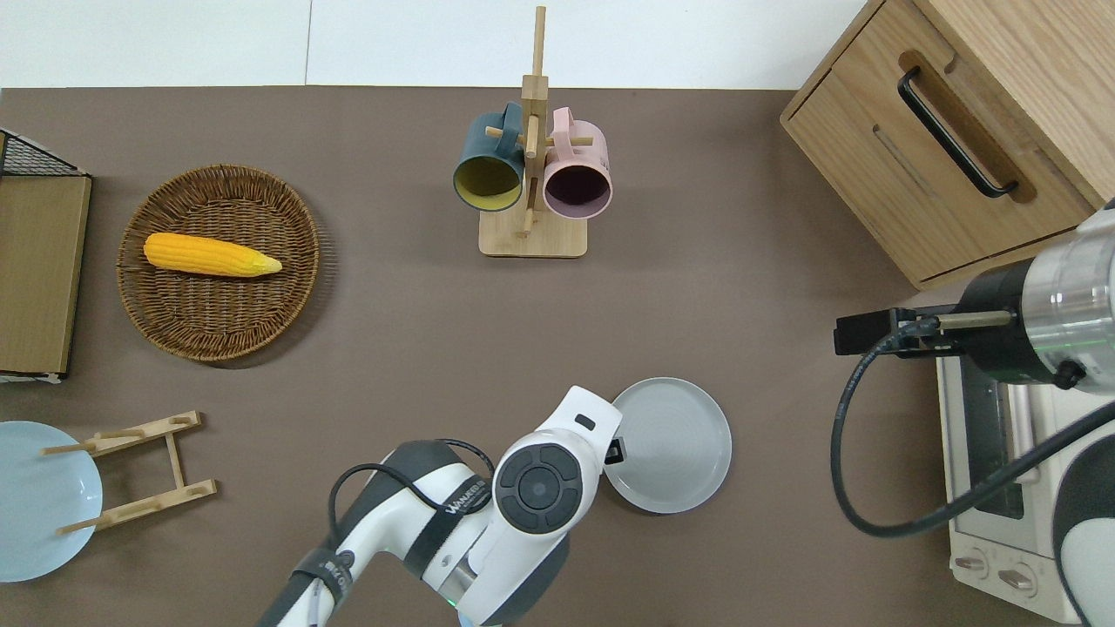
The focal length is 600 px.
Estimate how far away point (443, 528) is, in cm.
50.0
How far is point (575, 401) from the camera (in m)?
0.629
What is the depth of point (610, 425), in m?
0.622
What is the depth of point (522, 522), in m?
0.462
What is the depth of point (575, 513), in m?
0.469
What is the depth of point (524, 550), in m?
0.475
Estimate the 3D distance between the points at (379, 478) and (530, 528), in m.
0.141
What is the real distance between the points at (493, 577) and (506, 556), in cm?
2.4
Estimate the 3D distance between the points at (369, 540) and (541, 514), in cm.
14.0
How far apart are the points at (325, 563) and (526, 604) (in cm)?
16.4
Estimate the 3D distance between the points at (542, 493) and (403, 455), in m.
0.134
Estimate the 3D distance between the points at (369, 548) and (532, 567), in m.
0.131
